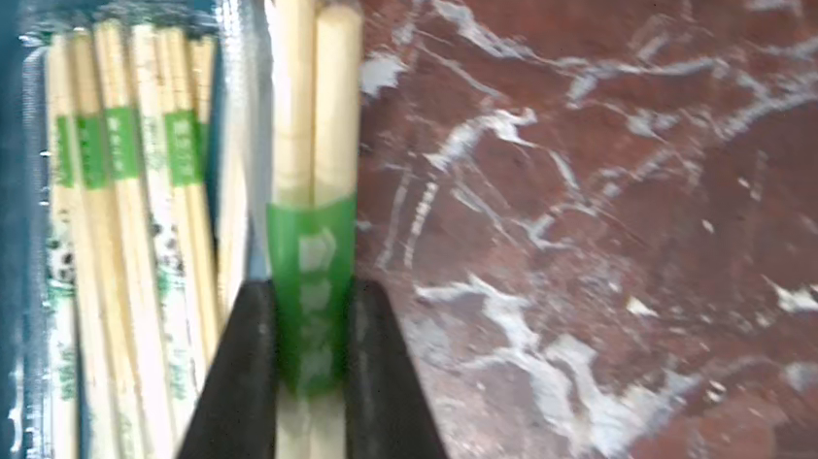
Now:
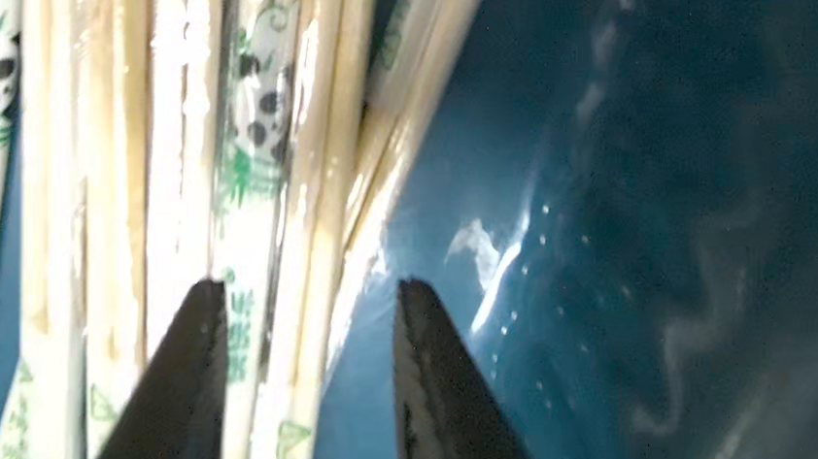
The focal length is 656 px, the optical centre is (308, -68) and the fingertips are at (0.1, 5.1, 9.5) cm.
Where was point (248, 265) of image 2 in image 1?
[177, 330]
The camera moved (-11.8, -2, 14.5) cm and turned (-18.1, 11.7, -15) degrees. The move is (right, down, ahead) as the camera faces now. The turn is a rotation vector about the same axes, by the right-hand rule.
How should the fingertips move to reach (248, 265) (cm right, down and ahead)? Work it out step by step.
Match in image 1: (177, 330)
Lens distortion: small
Corrected for the turn = (177, 330) rotated by (18.1, -11.7, 15) degrees = (-15, 45)
Disparity in x = -15 − 248 = -263 px
Pixels from centre = -15 − 308 = -323 px
Depth = (focal length × move right − pixels from centre × move ahead) / disparity = (656 × (-11.8) − (-323) × 14.5) / (-263) = (-7740.8 − (-4683.5)) / (-263) = -3057.3 / (-263) = 11.6 cm
Right of the camera ≈ -1.1 cm
Down from the camera ≈ 5.5 cm
From the fingertips = (right, down, depth) − fingertips = (-1.1, 5.5, 11.6) − (0.1, 5.1, 9.5) = (-1.2, 0.4, 2.1) cm
Would the fingertips close on that exact spot? no
